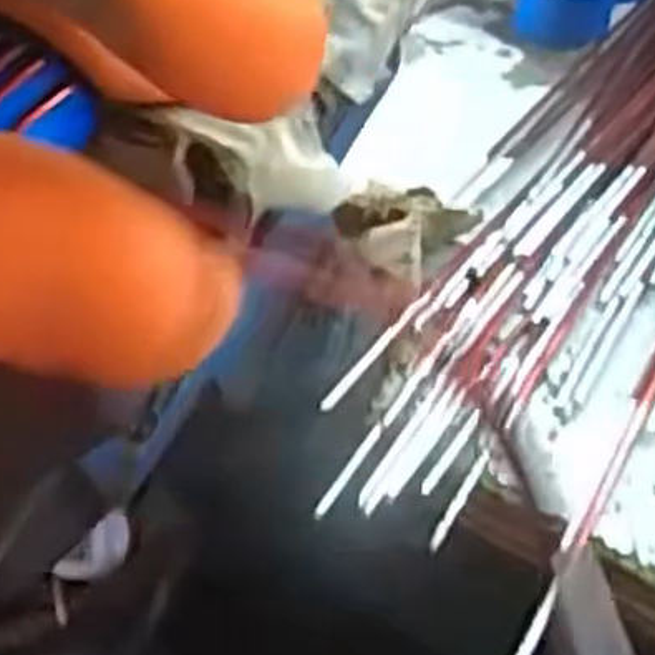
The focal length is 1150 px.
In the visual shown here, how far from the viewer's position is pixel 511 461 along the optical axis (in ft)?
0.772

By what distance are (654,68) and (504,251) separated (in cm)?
9.3

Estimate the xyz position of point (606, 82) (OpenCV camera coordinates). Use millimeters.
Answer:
(77, -68, 323)

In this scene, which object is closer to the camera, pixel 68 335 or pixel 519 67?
pixel 68 335

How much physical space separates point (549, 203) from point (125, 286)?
0.556 feet

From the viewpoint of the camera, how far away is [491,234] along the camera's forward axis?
0.272 metres

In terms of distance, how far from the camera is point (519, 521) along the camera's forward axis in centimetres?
22.8

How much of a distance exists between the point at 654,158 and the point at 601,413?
0.083 meters

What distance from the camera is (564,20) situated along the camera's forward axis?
0.343 metres

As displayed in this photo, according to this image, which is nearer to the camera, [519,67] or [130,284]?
[130,284]

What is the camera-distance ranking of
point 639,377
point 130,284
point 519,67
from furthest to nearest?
point 519,67 > point 639,377 > point 130,284

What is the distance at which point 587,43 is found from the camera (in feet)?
1.120

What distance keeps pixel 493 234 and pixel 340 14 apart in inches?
3.19

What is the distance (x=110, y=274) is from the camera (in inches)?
5.15

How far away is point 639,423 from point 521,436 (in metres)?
0.024

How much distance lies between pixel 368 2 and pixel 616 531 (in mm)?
107

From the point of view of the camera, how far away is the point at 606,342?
10.18 inches

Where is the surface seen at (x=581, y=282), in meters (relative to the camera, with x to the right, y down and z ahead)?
(0.056, -0.011, 0.269)

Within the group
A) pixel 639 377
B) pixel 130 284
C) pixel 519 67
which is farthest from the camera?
pixel 519 67

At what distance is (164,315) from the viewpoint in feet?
0.444

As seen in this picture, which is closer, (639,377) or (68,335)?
(68,335)

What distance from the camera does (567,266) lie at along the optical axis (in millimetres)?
271

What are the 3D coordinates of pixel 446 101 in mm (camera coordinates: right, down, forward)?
(34, -65, 330)
